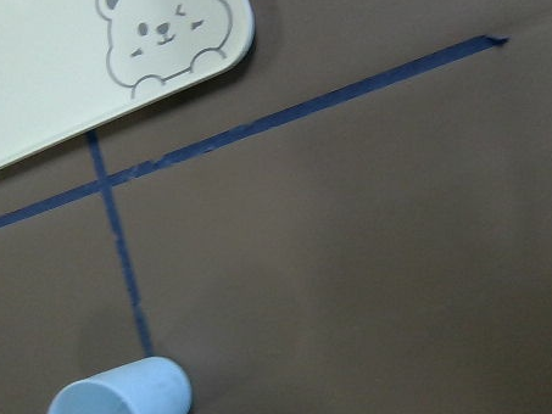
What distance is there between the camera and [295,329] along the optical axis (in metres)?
0.415

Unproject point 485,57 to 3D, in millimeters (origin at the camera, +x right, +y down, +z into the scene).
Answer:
(136, -97, 357)

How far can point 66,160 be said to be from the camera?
0.475 meters

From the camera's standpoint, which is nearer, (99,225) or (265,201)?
(265,201)

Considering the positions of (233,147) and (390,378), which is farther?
(233,147)

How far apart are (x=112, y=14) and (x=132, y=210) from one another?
0.157m

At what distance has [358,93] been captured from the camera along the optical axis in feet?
1.271

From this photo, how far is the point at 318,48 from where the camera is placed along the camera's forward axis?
1.295 feet

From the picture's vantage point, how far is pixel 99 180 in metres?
0.465

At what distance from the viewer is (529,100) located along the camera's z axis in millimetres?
350

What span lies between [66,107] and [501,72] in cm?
33.8

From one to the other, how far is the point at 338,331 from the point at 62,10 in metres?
0.340

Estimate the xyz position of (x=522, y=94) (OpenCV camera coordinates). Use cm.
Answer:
(15.7, -7.2, 35.1)

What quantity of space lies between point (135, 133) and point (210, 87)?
0.242 ft

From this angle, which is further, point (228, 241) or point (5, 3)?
point (5, 3)

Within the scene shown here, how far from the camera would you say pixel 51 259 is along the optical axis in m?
0.486

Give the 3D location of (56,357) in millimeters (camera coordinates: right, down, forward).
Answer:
(-186, 128, 491)

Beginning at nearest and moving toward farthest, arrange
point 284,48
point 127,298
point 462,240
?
point 462,240 → point 284,48 → point 127,298

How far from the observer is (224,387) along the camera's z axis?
1.434 ft

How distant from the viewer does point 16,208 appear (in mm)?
496

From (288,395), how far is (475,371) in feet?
0.444

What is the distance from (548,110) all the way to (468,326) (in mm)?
150

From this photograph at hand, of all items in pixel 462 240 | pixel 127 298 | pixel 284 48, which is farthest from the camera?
pixel 127 298
